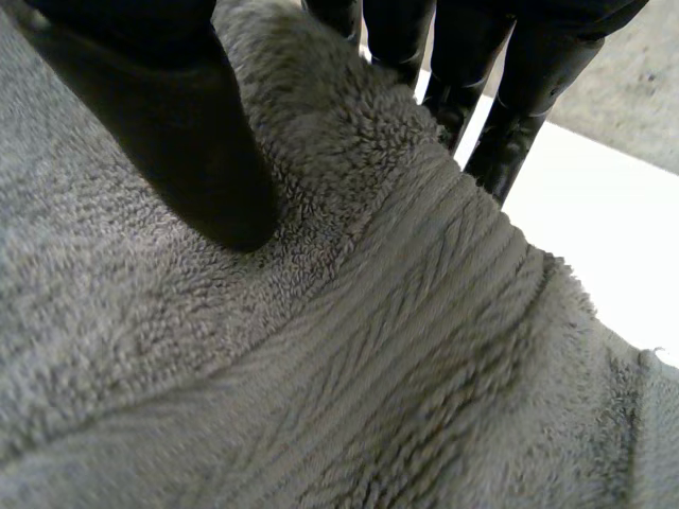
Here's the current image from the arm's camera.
what depth is point column 631, row 38 at
Answer in centimetres.
It's about 43.3 cm away.
what depth is point column 597, row 141 at
Answer in centimetres.
It's about 48.1 cm away.
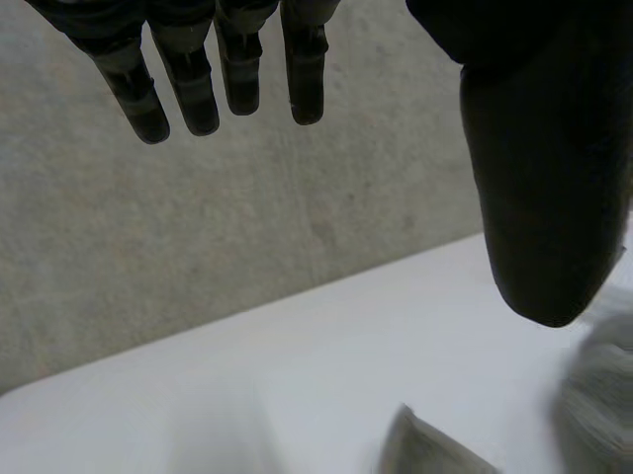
what depth is point column 420, row 197 at
Answer in centimetres.
It's about 78.0 cm away.
what depth is point column 388, row 389 at
Answer in centimetres.
It's about 43.8 cm away.
